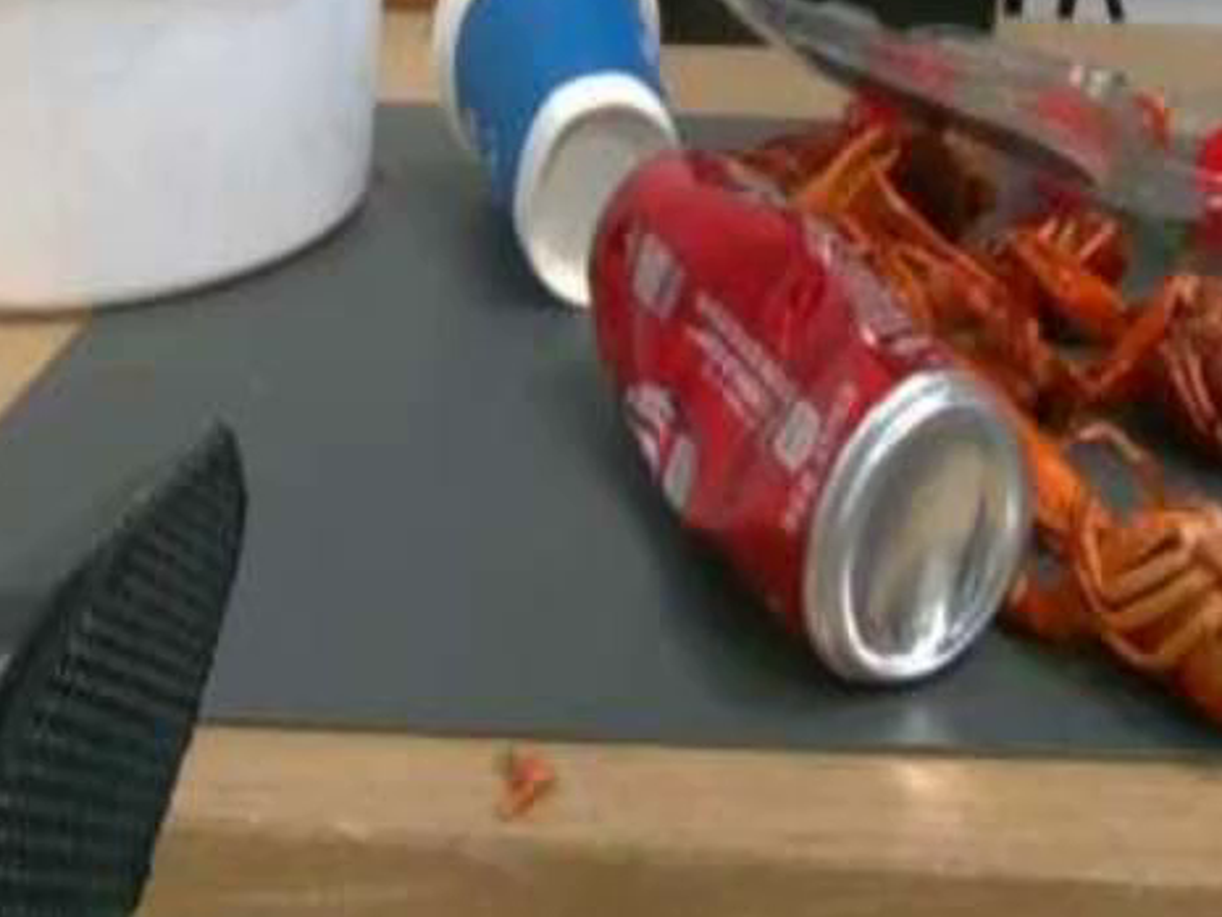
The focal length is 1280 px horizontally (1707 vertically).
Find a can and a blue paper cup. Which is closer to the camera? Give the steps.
Can: pixel (805, 424), depth ≈ 26.8 cm
Blue paper cup: pixel (550, 3), depth ≈ 45.1 cm
Compare the depths: 26.8 < 45.1
Closer to the camera: can
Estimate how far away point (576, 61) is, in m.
0.42
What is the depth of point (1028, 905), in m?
0.24
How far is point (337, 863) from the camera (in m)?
0.24
